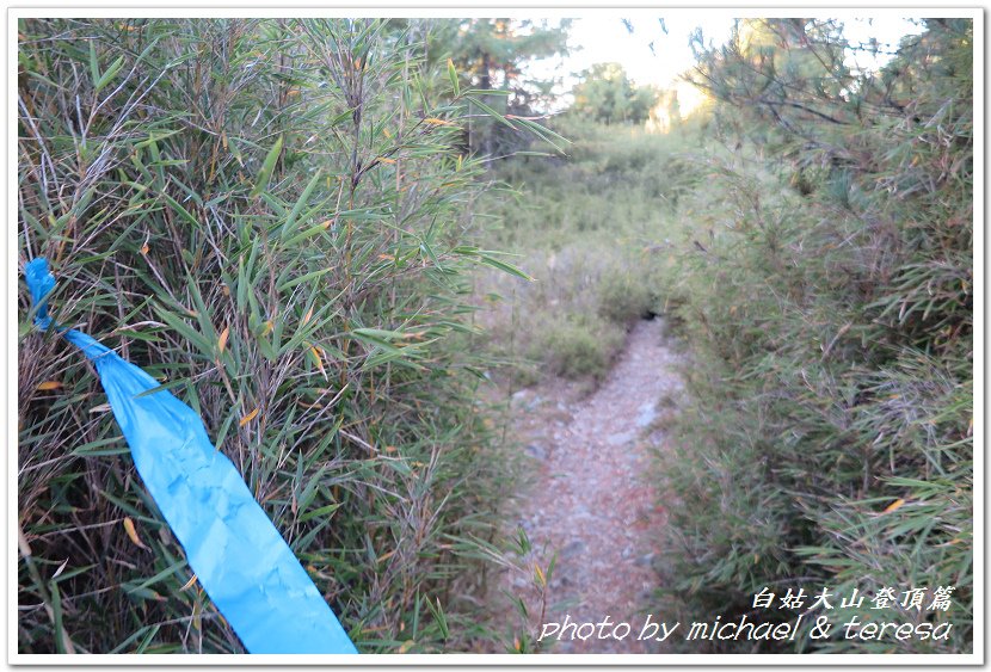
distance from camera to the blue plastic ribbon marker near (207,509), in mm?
about 494 millimeters
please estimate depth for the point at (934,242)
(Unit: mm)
about 698 millimeters
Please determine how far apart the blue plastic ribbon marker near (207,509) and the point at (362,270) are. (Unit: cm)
about 18.2 centimeters
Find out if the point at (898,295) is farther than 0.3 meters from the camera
yes
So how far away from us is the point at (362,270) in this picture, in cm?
about 57.4 centimeters
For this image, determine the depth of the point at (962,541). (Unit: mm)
about 576 millimeters
